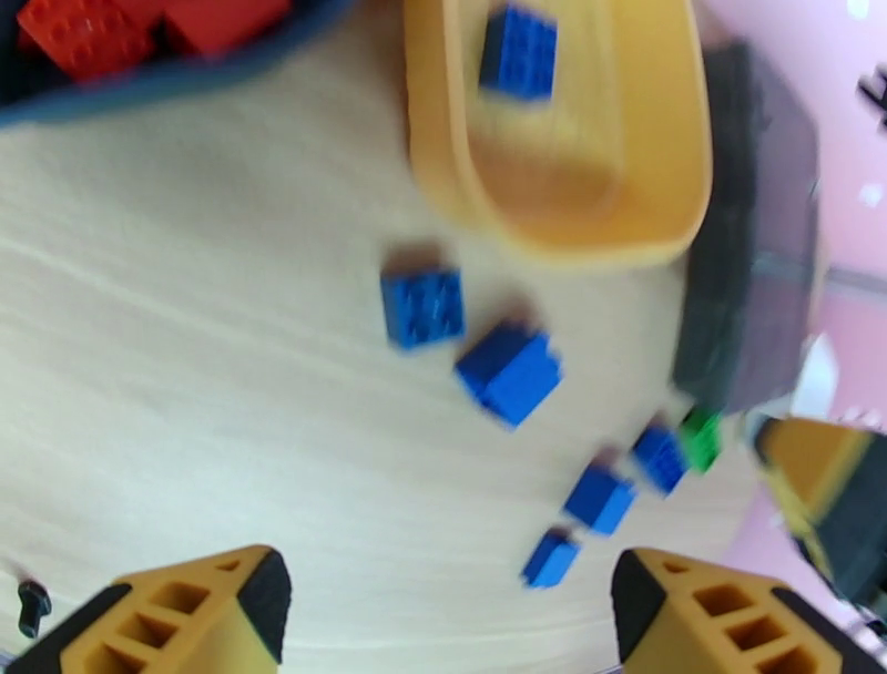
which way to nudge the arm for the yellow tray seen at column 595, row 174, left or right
right

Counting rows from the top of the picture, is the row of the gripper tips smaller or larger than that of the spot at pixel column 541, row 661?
smaller

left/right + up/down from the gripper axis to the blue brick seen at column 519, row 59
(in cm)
right: 3.3 centimetres; up: 12.0 centimetres

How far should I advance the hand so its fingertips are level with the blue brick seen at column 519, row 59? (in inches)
6.8 inches

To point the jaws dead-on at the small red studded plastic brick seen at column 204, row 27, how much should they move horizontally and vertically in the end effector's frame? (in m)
left: 0.088 metres; up: 0.132 metres

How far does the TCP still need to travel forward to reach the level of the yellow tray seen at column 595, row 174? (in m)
0.209 metres

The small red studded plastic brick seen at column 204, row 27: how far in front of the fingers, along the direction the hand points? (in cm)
9.6 centimetres

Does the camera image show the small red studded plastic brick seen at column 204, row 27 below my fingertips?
no

